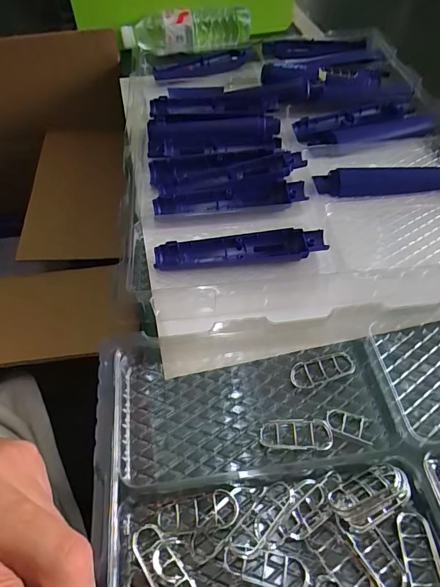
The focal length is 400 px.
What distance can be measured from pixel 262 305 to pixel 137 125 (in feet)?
1.085

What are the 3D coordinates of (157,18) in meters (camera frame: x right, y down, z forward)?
(-0.108, -0.475, 0.687)

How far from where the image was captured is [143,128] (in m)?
0.524

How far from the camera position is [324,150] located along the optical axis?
0.501 meters

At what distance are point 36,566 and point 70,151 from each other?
76.1 centimetres

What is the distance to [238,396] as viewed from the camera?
312 mm

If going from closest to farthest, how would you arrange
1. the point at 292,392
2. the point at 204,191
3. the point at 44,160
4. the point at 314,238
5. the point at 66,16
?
the point at 292,392, the point at 314,238, the point at 204,191, the point at 44,160, the point at 66,16

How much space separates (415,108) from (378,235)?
0.267 m

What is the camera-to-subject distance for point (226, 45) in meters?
0.715

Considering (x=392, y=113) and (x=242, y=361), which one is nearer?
(x=242, y=361)

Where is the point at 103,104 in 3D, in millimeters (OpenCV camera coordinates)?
(-220, -356, 748)

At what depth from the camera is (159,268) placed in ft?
1.285

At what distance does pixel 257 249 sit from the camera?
400 millimetres

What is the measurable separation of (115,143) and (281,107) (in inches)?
12.86

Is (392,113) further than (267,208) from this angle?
Yes

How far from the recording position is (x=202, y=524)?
0.258 m

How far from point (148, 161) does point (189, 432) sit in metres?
0.331

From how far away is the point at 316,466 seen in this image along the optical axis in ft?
0.874

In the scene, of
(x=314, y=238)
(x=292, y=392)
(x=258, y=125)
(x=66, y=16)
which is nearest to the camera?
(x=292, y=392)

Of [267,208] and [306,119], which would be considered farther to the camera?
[306,119]

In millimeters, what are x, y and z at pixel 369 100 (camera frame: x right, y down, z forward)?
(207, -267, 550)

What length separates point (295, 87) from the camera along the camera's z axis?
544 millimetres

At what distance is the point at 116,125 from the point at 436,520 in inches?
31.08
